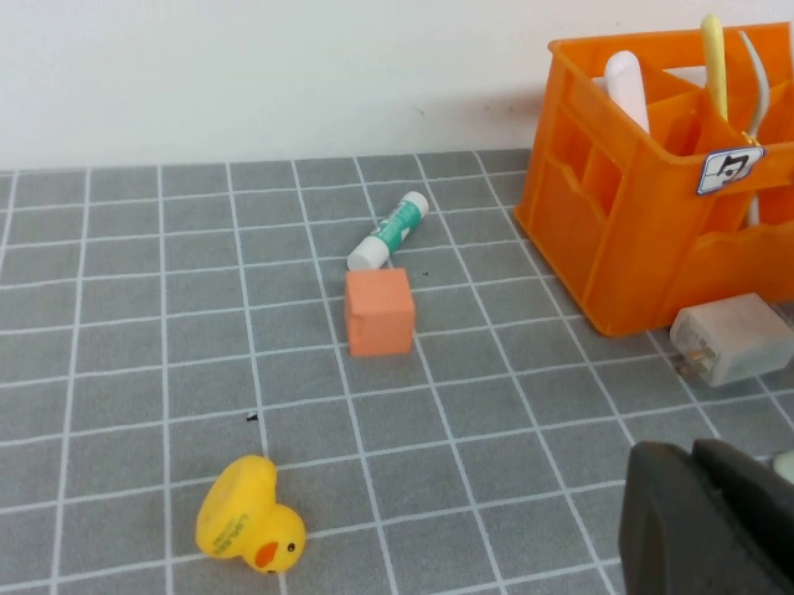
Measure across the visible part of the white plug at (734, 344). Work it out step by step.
True size ≈ 5.0 cm
Endpoints: (723, 301), (743, 379)
Size in pixels = sqrt((743 - 723)^2 + (379 - 301)^2) = 81 px
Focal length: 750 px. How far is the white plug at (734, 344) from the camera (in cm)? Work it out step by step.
Depth = focal length * true size / size in pixels = 750 * 5.0 / 81 = 46.3 cm
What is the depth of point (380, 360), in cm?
46.4
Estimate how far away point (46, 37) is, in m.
0.524
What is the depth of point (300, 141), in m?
0.619
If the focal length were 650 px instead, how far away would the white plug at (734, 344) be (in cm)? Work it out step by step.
Depth = focal length * true size / size in pixels = 650 * 5.0 / 81 = 40.1 cm
